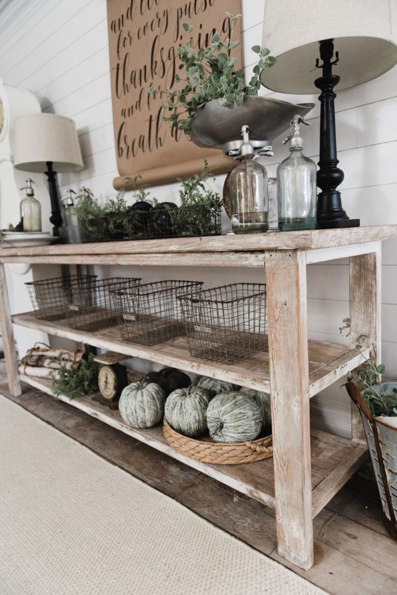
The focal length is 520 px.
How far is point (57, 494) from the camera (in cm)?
183.5
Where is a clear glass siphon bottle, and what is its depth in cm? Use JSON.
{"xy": [296, 184], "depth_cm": 148.7}
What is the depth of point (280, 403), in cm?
143.2
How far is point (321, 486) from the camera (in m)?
1.564
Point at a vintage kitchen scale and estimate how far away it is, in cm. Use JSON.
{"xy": [110, 378], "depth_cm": 222.6}
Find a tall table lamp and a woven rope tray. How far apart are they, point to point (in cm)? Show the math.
Tall table lamp: at (47, 151), depth ≈ 261.1 cm
Woven rope tray: at (219, 448), depth ≈ 169.5 cm
Gap in the image plane ≈ 147.9 cm
Depth gap = 261.1 - 169.5 = 91.6 cm
Total distance = √(gap in the image plane² + depth gap²) = √(147.9² + 91.6²) = 174.0 cm
